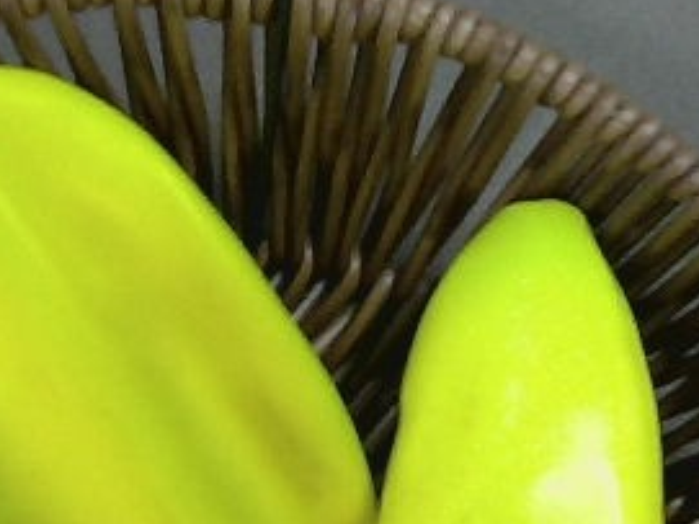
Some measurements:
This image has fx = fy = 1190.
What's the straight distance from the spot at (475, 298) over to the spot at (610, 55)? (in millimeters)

around 94 mm

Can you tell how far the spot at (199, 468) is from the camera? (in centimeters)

around 14 cm

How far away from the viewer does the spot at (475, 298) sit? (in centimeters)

around 14 cm

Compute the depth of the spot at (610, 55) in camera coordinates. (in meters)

around 0.22 m

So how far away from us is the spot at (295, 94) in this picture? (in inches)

around 7 in

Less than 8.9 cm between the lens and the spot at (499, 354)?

no

